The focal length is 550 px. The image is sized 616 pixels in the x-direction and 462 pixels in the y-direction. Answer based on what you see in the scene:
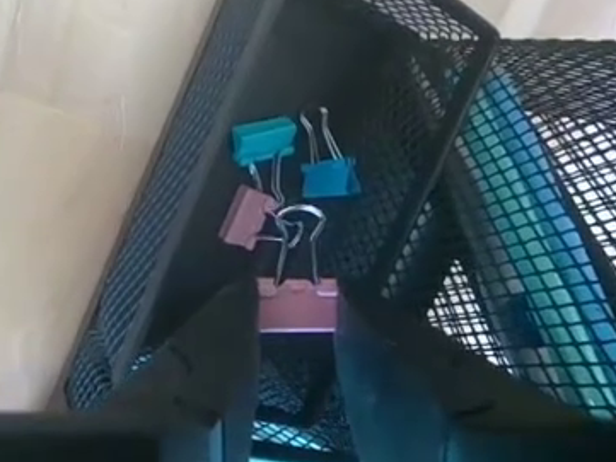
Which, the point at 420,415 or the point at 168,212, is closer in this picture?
the point at 420,415

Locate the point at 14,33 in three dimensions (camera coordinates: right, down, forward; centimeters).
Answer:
(-6.4, -4.3, 11.4)

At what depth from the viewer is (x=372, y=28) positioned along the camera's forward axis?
147mm

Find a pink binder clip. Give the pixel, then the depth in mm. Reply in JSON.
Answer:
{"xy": [297, 311], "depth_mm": 103}

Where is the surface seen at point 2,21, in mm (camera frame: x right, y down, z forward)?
(-66, -46, 113)

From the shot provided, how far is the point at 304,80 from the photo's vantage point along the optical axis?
0.147 m

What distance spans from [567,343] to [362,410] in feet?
0.144

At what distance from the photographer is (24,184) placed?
125mm

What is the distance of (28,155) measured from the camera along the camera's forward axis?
0.404ft

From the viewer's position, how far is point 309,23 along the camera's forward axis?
0.143 meters

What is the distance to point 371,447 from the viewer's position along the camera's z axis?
0.283 ft

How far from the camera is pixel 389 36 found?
5.83 inches

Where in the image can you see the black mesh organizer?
(207, 174)

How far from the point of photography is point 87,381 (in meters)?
0.136

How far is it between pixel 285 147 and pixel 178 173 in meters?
0.034

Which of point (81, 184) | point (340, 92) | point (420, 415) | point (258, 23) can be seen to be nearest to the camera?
point (420, 415)

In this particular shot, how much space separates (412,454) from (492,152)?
82mm

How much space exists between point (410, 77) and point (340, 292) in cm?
6.9

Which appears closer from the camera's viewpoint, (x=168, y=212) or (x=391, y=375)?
(x=391, y=375)
